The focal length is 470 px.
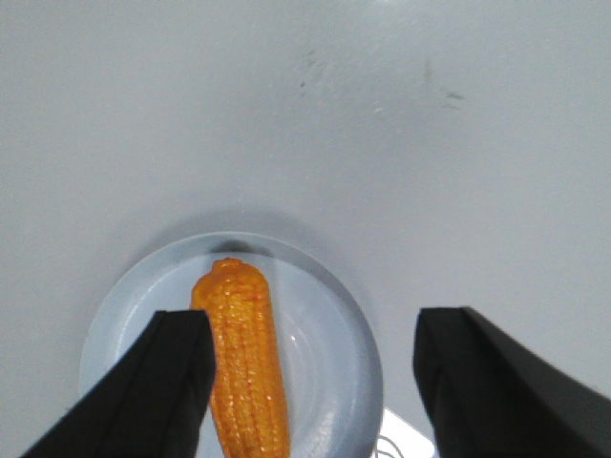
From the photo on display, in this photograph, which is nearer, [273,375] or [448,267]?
[273,375]

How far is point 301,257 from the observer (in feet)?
0.943

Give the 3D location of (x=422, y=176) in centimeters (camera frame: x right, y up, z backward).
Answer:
(7.3, 2.5, -28.6)

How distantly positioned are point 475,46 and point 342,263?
0.152m

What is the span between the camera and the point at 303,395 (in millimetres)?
291

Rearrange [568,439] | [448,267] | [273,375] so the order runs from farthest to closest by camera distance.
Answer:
1. [448,267]
2. [273,375]
3. [568,439]

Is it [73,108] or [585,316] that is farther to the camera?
[73,108]

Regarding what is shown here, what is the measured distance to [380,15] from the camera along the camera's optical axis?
28.5cm

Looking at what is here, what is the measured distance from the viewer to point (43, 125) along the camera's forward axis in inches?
11.96

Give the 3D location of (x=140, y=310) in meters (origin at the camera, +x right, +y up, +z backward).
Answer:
(-0.101, -0.058, -0.295)

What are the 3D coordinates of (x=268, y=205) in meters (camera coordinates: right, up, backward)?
(-0.021, 0.008, -0.293)

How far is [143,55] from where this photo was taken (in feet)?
0.977

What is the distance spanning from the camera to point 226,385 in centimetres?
25.4

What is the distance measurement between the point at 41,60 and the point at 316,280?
224mm

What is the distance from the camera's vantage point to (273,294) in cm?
29.2

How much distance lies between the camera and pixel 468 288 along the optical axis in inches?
11.18

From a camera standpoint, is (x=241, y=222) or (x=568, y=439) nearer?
(x=568, y=439)

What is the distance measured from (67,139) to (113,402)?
26.4 cm

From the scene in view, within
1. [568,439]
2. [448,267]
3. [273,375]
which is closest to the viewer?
[568,439]

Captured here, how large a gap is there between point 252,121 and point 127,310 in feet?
0.461

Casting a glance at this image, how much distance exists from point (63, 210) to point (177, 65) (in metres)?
0.118

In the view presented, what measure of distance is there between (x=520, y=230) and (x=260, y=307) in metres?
0.160

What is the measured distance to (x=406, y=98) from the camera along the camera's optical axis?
0.937 ft
